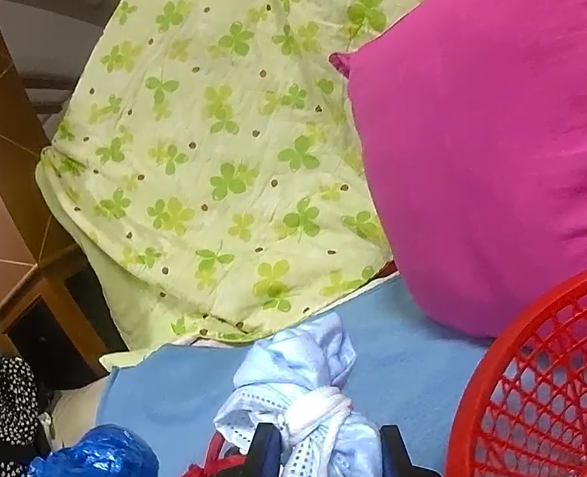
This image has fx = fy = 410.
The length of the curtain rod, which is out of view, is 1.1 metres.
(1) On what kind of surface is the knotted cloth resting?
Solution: A blue fabric-covered surface
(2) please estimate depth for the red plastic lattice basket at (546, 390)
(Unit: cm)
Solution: ~18.9 cm
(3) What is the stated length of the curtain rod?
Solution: 1.1 metres
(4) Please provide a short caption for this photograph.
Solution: Knotted cloth among household furnishings
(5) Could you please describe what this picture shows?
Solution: A gripper is positioned at a knotted light blue and white cloth, with a bright pink cushion, a clover-patterned fabric, a red lattice basket and a shiny blue plastic item around it.
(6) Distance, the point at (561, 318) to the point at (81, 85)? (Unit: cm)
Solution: ~142.1 cm
